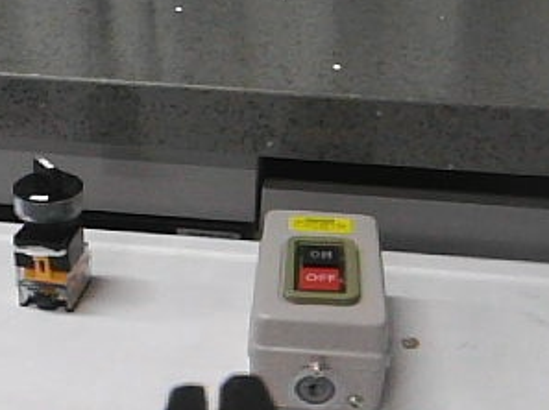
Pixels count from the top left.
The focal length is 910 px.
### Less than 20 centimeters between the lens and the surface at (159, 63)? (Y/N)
N

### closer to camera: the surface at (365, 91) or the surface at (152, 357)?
the surface at (152, 357)

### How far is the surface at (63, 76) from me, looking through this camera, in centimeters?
49.9 centimeters

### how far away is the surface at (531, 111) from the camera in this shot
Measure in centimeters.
48.2 centimeters

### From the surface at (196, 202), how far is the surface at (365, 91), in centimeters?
12.0 centimeters

